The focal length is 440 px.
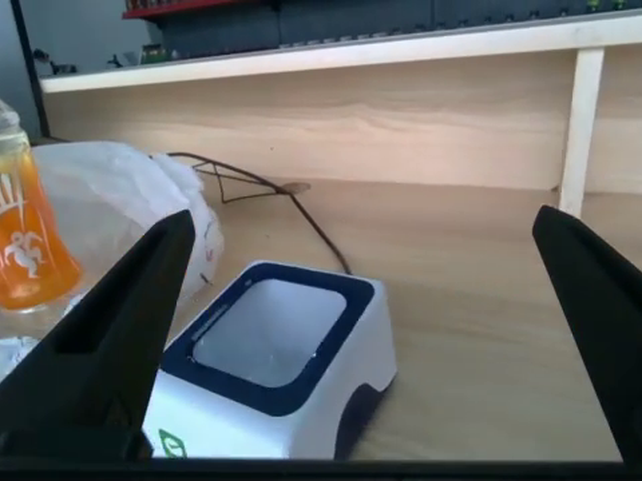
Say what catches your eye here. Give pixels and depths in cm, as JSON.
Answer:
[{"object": "scanner", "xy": [266, 360], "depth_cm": 20.7}]

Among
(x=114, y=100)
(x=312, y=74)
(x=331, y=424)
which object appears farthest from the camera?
(x=114, y=100)

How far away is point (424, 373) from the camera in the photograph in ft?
0.851

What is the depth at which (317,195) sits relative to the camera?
1.803ft

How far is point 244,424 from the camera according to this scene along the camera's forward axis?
172 millimetres

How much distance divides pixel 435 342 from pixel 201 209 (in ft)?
0.747

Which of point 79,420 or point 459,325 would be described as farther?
point 459,325

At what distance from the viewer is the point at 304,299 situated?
236mm

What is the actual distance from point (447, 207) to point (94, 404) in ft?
1.429

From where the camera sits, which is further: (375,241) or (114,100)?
(114,100)

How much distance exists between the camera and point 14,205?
342 millimetres

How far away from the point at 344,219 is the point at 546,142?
0.725ft

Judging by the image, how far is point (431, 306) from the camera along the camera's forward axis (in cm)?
31.8

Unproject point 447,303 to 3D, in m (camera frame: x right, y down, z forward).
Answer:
(0.093, 0.047, 0.316)

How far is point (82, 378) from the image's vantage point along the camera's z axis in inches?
2.77

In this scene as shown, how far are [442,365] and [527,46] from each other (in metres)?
0.247

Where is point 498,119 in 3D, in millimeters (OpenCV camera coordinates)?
(185, -125, 447)

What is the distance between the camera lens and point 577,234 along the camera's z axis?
0.102 m
